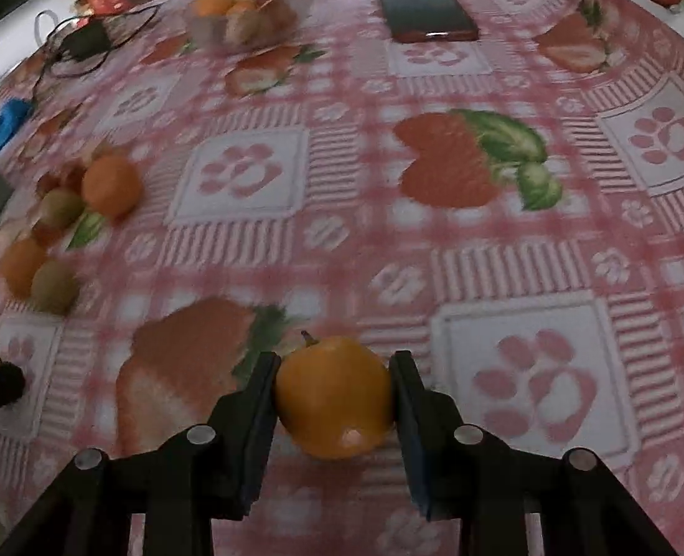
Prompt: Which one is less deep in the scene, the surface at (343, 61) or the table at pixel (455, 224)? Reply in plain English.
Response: The table at pixel (455, 224) is closer to the camera.

